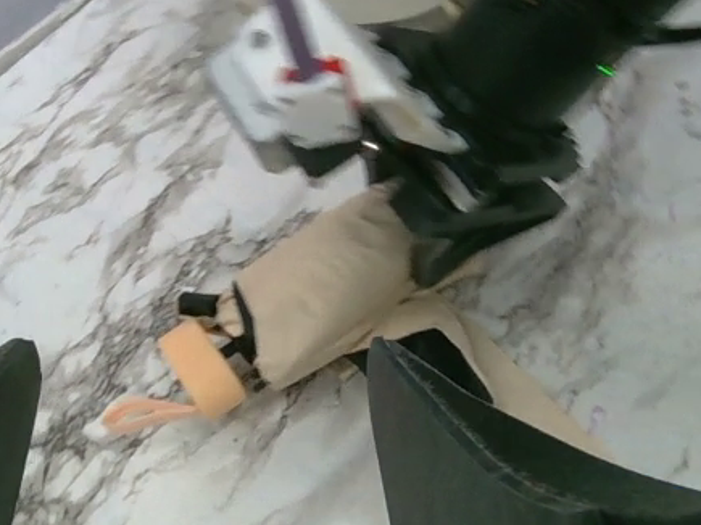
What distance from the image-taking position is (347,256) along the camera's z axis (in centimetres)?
32.8

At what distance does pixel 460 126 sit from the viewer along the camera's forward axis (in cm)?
25.5

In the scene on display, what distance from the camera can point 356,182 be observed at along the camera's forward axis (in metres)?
0.421

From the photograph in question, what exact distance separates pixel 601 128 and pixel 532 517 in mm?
371

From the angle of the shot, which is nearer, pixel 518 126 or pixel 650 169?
pixel 518 126

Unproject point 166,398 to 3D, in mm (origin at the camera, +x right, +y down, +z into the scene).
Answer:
(-100, 74, 370)

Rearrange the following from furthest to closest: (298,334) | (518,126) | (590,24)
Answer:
(298,334) > (518,126) > (590,24)

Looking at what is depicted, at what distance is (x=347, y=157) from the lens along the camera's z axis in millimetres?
227

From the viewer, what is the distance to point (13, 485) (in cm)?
12.1

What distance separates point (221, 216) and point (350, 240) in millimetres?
126

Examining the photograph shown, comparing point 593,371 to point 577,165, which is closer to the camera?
point 577,165

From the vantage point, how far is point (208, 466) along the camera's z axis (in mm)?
347

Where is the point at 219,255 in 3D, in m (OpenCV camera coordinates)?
(-0.079, -0.004, 0.413)

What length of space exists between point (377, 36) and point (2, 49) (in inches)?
17.79

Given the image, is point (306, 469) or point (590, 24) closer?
point (590, 24)

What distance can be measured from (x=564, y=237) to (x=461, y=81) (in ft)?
0.482

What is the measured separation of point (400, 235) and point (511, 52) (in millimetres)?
110

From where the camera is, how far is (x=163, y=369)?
38.0 centimetres

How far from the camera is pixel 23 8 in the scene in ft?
1.901

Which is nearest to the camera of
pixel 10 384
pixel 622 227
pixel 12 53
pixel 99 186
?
pixel 10 384

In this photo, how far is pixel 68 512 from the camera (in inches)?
13.62

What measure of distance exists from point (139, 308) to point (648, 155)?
0.292m

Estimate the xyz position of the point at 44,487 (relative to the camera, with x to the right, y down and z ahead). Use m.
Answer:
(-0.165, 0.122, 0.355)
